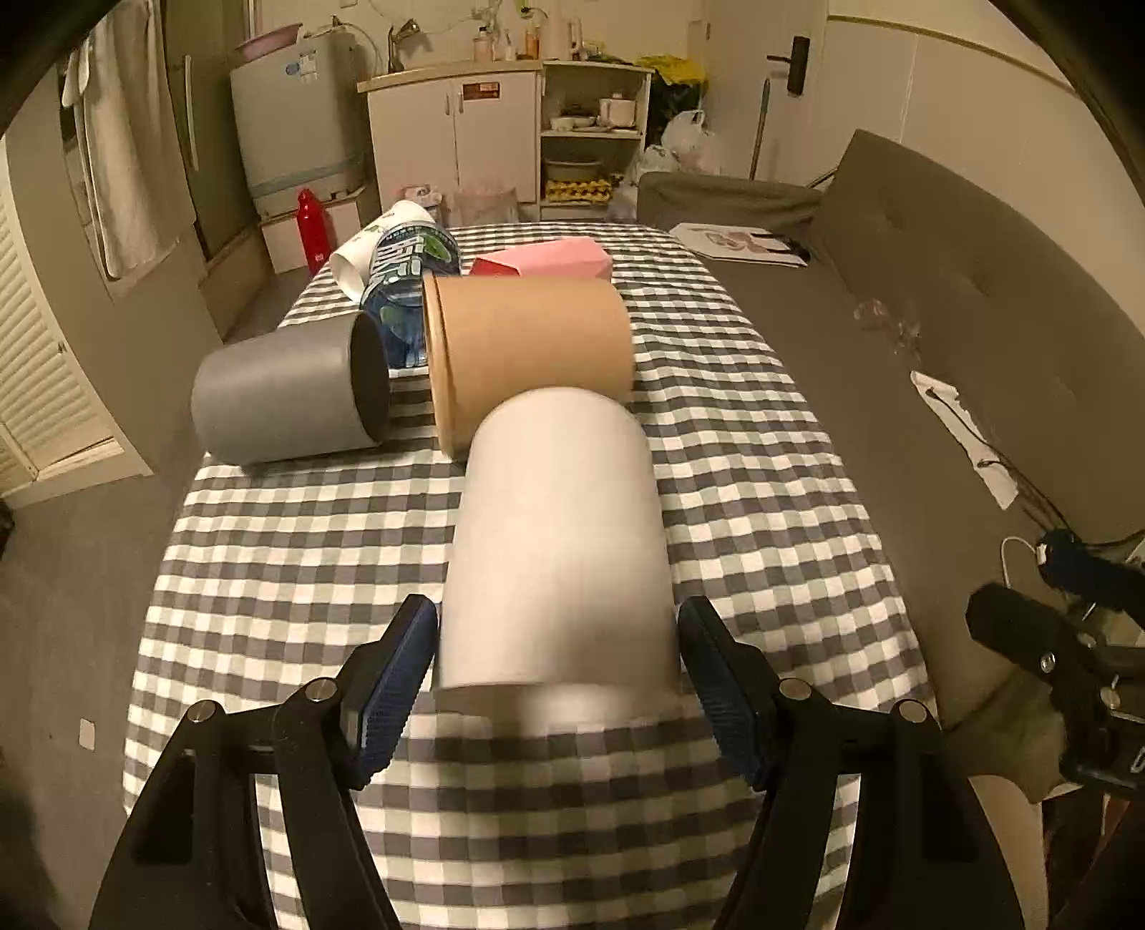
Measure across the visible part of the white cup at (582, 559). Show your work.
Physical size ≈ 5.9 cm
Opposite edges: (447, 568), (668, 554)
Size in the image = √((668 − 447)² + (568 − 554)²) = 221 px
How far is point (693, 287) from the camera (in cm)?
34.5
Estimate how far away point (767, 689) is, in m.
0.072
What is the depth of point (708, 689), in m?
0.087
